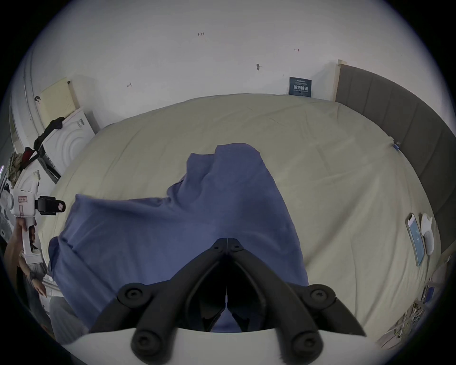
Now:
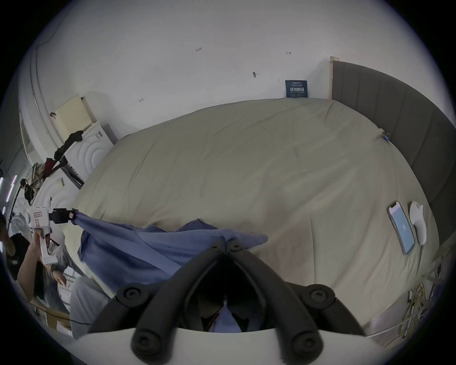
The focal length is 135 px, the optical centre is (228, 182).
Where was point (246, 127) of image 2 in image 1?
[252, 118]
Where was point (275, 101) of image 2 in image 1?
[278, 96]
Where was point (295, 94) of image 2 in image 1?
[298, 93]
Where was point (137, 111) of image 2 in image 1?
[123, 98]
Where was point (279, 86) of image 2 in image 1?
[283, 82]
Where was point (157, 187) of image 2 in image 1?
[137, 187]
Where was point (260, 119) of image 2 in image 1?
[268, 112]
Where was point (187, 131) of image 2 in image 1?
[178, 119]
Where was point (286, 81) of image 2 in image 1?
[291, 78]
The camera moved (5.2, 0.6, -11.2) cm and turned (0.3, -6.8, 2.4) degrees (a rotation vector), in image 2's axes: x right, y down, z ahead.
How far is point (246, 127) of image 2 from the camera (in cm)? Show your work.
In image 1: (252, 118)
Lens distortion: too large to triangulate
Estimated depth ≈ 52.9 cm
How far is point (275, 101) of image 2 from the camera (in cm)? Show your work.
In image 1: (278, 96)
Lens distortion: too large to triangulate
Estimated depth ≈ 72.2 cm
